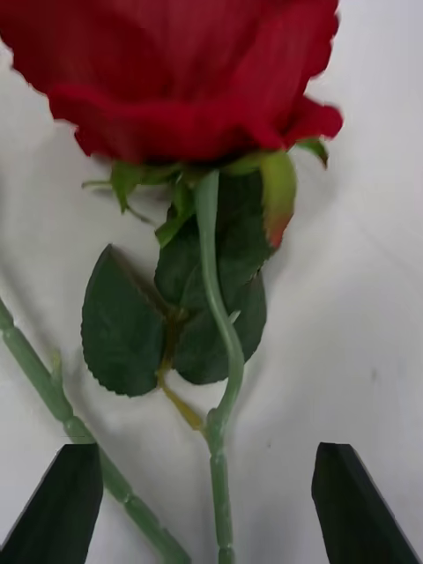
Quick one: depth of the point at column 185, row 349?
Maybe 11.7 cm.

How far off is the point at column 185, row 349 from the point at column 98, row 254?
About 4.8 cm apart.

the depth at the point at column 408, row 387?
Approximately 14.2 cm.

